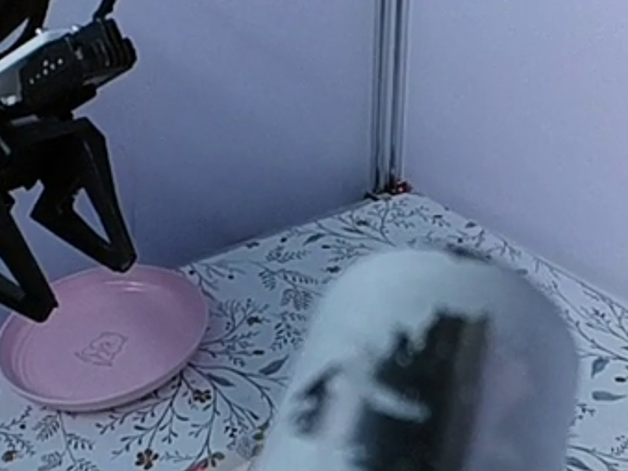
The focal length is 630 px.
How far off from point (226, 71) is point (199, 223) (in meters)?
0.182

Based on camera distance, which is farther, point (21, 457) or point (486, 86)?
point (486, 86)

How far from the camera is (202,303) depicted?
562 mm

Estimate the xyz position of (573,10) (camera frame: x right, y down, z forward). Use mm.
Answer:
(247, -227, 558)

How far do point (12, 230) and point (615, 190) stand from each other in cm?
53.5

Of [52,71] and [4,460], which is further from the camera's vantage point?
[4,460]

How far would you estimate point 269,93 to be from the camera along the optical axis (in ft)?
2.403

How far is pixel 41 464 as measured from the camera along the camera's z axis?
0.428 m

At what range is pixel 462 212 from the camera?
0.777 meters

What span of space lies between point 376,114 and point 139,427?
1.719ft

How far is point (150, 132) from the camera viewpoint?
66.8 cm

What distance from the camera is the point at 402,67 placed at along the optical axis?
79.0 centimetres

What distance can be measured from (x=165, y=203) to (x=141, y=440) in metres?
0.325

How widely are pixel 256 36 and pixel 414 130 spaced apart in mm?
245

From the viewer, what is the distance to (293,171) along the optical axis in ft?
2.600

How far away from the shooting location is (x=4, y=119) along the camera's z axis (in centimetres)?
29.5

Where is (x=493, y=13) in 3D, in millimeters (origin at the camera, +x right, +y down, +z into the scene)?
(191, -246, 645)

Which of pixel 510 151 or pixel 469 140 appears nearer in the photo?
pixel 510 151

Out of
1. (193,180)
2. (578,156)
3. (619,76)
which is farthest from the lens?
(193,180)

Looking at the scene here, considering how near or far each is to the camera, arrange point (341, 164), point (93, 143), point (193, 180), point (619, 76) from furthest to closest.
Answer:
1. point (341, 164)
2. point (193, 180)
3. point (619, 76)
4. point (93, 143)

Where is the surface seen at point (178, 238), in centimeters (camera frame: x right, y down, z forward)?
(-15.9, 0.2, 73.5)

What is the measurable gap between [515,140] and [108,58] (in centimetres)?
51.2

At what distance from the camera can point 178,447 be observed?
1.455 ft
